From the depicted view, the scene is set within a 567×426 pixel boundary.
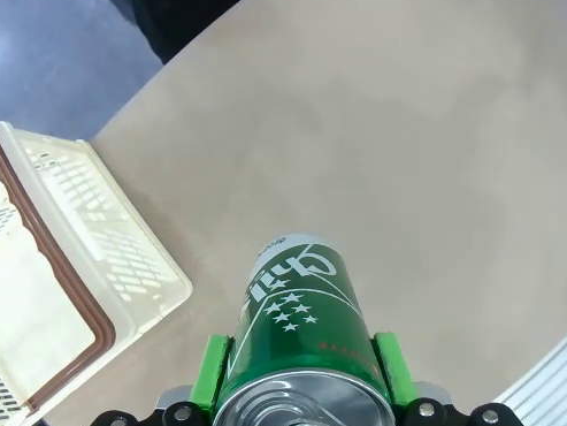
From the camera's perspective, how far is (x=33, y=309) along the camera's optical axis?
1.721 ft

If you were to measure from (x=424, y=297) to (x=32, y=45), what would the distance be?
1.804m

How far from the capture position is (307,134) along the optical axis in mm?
477

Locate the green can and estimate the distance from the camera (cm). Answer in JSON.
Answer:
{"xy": [303, 341], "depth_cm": 10.6}

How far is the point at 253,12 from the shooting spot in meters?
0.481

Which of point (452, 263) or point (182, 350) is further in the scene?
point (182, 350)

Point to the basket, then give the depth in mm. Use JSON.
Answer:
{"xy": [14, 302], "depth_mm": 529}

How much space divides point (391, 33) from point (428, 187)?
18.9 cm

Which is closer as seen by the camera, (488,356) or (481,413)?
(481,413)

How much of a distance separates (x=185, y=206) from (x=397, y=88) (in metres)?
0.289

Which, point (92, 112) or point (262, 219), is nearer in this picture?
point (262, 219)

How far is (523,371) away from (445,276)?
0.573 ft

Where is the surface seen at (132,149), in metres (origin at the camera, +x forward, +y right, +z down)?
(0.502, -0.190, -0.083)

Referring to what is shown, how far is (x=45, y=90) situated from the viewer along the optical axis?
1.470m

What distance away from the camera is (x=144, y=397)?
0.509m

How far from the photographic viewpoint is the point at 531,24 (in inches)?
17.33

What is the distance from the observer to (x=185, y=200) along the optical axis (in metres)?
0.495

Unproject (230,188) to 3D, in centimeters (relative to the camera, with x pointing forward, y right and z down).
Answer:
(48.9, -6.2, -2.9)

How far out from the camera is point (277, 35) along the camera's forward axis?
18.83 inches
